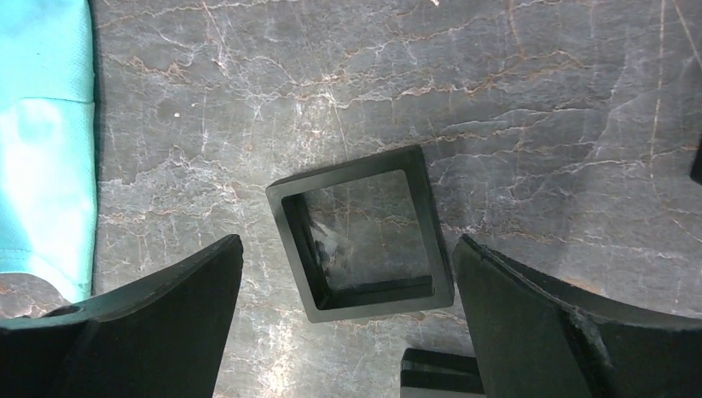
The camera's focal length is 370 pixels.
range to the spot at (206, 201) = 7.9 in
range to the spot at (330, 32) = 6.3 in
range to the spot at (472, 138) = 6.1 in
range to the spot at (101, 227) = 9.1 in
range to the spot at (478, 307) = 4.8 in
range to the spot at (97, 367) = 2.5 in
